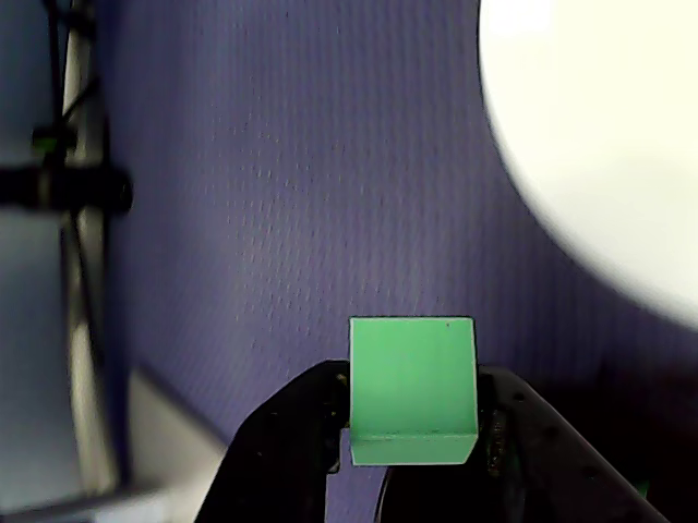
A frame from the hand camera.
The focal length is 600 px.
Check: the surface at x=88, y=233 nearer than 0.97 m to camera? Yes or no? yes
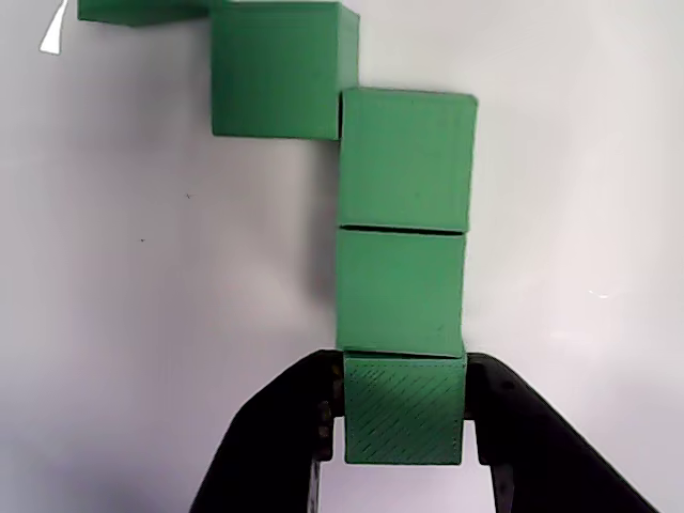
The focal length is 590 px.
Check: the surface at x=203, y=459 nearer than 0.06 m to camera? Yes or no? no
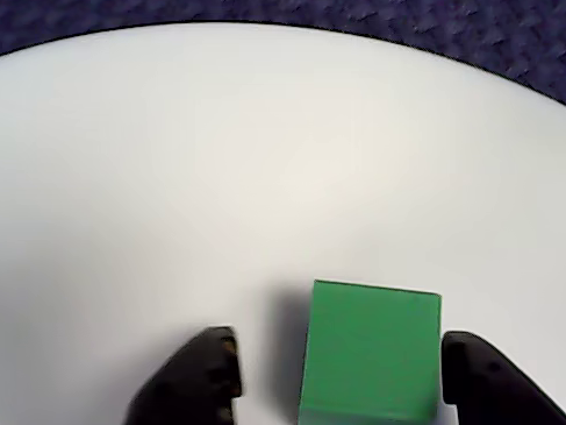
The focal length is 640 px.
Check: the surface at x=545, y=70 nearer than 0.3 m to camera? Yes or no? yes
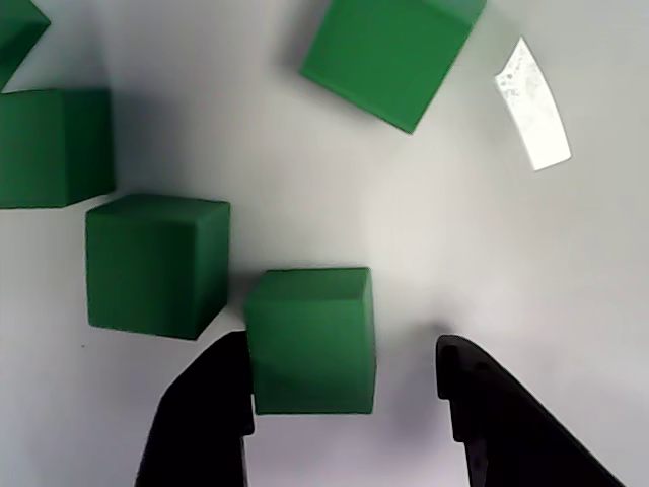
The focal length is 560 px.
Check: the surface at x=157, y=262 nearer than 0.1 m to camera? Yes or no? yes
